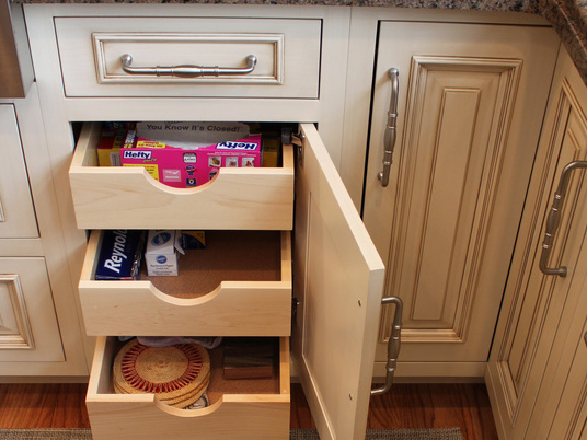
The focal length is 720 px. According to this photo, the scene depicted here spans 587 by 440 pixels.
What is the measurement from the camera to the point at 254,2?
101cm

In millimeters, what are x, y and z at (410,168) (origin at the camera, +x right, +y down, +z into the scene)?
(195, -87, 1202)

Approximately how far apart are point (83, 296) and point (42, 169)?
22cm

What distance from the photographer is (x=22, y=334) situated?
1.39 meters

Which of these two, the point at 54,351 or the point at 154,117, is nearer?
the point at 154,117

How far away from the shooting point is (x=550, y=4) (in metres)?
1.00

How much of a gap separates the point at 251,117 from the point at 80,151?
27 cm

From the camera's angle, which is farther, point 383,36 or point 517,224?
point 517,224

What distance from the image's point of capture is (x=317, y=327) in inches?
45.3

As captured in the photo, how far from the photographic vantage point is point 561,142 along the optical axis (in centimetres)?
108

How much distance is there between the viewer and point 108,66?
108 cm

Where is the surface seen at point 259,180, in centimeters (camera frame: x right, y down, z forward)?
(-5, -6, 110)

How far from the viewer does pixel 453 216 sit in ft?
4.11

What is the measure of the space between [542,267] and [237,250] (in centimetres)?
55

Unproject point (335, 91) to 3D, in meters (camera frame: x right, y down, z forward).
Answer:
(0.07, -0.20, 1.12)

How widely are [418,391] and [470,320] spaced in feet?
0.79

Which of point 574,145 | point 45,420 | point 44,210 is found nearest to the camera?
point 574,145

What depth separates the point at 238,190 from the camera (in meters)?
1.11

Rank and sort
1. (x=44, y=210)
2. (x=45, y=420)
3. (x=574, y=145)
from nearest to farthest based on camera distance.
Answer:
(x=574, y=145), (x=44, y=210), (x=45, y=420)

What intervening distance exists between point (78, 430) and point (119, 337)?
248 mm

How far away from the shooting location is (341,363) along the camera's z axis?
3.32 feet

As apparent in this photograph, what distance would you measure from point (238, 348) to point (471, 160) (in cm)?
54
